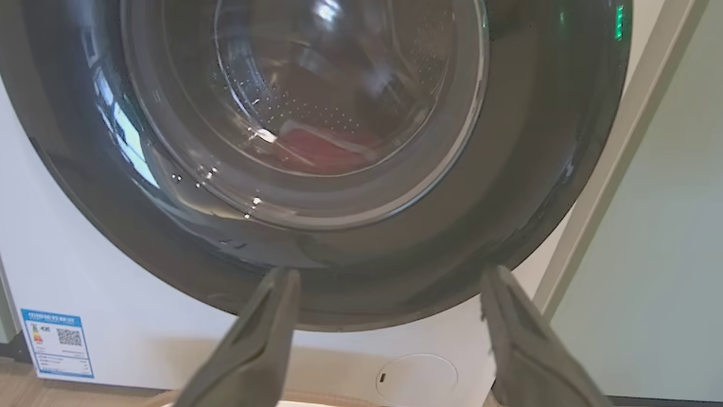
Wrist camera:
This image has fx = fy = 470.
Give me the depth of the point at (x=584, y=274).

55.2 cm

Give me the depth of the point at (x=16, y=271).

54.1 cm

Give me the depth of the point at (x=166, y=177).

47.9 cm

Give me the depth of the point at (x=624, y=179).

48.7 cm

